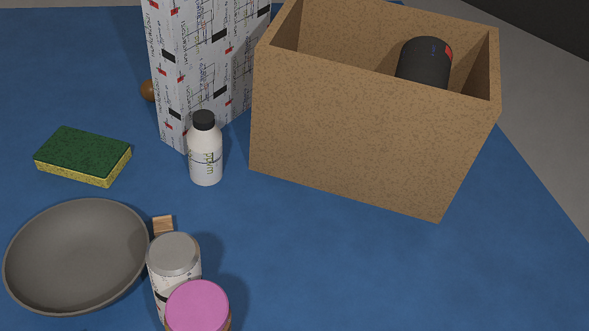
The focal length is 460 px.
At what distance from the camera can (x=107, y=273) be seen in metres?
0.58

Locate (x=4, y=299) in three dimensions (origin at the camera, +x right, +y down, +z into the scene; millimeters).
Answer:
(-340, 157, 545)

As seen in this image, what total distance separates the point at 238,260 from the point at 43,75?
519mm

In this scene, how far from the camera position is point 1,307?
0.54 meters

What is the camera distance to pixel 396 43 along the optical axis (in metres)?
0.71

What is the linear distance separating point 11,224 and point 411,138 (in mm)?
537

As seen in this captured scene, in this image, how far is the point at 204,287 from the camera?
0.44m

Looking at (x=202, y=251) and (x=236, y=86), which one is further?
(x=236, y=86)

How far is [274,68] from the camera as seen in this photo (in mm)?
580

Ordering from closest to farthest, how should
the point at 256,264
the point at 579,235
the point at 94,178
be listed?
the point at 256,264 < the point at 94,178 < the point at 579,235

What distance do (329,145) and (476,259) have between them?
10.40 inches

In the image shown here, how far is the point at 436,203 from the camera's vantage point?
661 mm

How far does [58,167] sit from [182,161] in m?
0.17

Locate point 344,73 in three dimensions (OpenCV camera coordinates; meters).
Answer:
(0.059, -0.111, 0.556)

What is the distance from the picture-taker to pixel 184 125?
0.69 m

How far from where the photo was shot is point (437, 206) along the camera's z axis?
666mm

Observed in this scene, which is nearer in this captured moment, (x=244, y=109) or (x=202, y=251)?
(x=202, y=251)

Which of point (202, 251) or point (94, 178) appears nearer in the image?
point (202, 251)

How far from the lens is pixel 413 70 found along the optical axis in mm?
617

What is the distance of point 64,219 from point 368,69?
502mm

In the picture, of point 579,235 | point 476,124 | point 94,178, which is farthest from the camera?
point 579,235

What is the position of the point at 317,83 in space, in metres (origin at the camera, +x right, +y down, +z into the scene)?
(0.029, -0.102, 0.577)

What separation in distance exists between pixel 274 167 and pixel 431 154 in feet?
0.77
